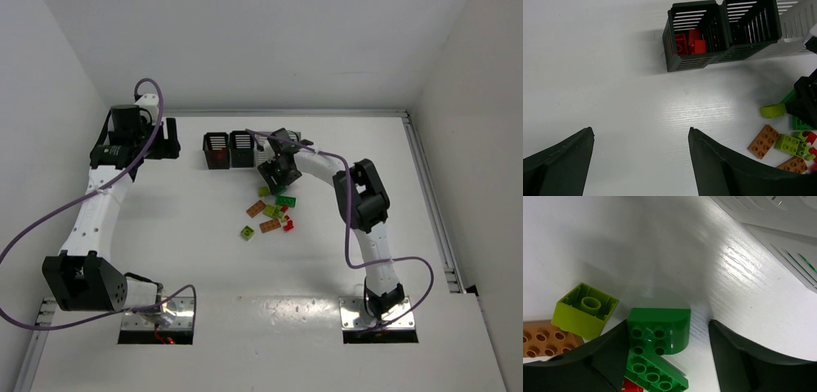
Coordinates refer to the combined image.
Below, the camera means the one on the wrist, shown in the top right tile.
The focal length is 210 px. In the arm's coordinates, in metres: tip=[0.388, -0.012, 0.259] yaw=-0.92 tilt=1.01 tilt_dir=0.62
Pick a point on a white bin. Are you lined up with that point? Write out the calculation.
White bin: pixel (796, 13)
Going straight down, the gripper lands at: (639, 134)
Gap right in the picture ≈ 0.288 m
Gap up in the picture ≈ 0.216 m
Picture right, in the arm's axes = (cos(yaw), sin(yaw)) = (cos(-0.92), sin(-0.92)) = (0.606, -0.796)
Picture up, in the arm's axes = (-sin(yaw), cos(yaw)) = (0.796, 0.606)
Move = gap right × picture right + gap up × picture up = 0.288 × (0.606, -0.796) + 0.216 × (0.796, 0.606) = (0.346, -0.098) m
Target = tip + move = (0.388, -0.012) + (0.346, -0.098) = (0.734, -0.110) m
Length of the move = √(0.346² + (-0.098)²) = 0.360 m
Lined up (within 0.02 m)? 0.360 ≥ 0.02, so no
